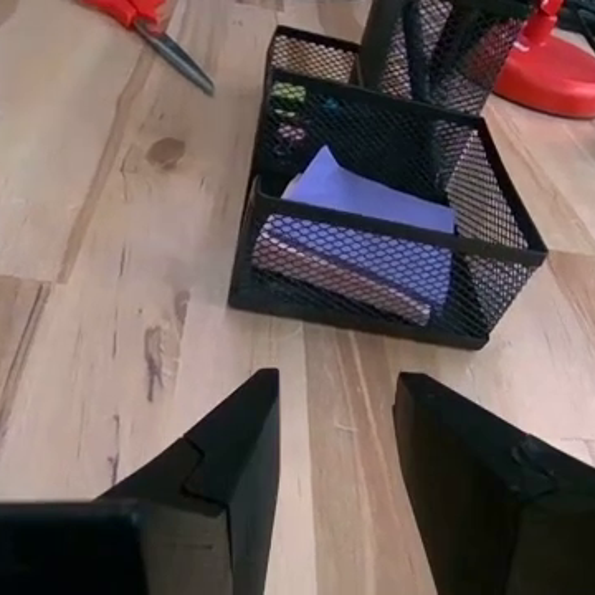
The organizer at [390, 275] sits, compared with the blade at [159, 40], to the right in the photo.
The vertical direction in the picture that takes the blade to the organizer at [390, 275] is down.
